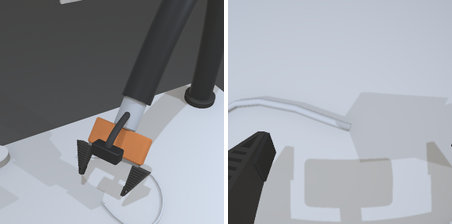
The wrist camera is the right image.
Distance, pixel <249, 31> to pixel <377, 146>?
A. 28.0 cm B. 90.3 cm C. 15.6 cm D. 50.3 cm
C
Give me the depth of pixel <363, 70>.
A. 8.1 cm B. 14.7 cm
B
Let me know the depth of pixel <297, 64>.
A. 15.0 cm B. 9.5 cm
A
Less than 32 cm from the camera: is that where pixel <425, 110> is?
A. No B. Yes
B
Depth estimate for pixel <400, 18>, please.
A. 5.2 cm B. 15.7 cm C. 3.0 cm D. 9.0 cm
B
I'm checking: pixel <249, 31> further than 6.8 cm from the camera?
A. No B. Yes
B
